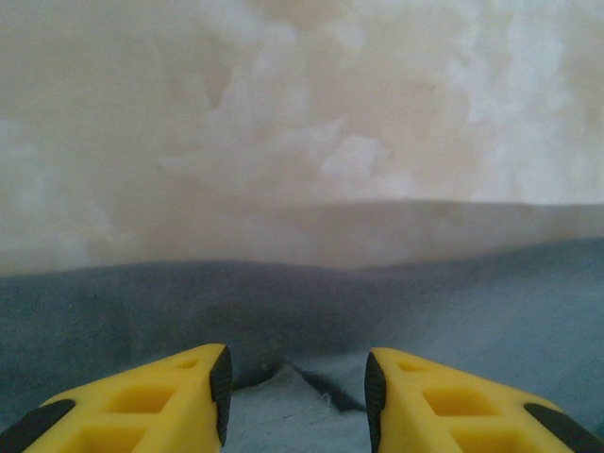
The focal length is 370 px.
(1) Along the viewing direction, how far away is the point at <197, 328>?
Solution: 4.4 inches
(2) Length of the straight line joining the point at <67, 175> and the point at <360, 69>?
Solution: 3.8 inches
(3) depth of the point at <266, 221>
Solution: 4.7 inches
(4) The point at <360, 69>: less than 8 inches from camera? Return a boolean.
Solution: true
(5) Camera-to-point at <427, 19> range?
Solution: 5.1 inches
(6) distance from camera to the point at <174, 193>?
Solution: 4.4 inches
